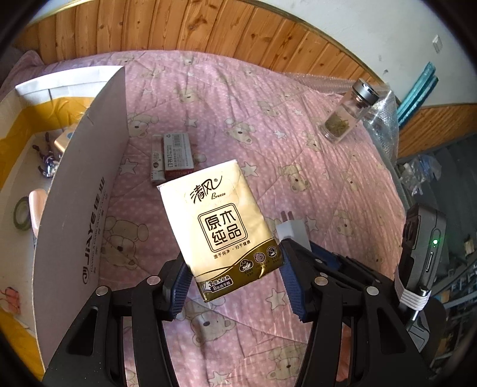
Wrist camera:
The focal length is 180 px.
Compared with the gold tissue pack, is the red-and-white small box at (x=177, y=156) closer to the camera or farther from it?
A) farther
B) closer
A
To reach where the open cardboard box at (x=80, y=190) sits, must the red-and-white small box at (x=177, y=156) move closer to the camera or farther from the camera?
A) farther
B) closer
B
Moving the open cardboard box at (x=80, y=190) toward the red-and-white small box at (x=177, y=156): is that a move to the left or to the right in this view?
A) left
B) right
B
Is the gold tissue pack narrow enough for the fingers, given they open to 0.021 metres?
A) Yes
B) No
B
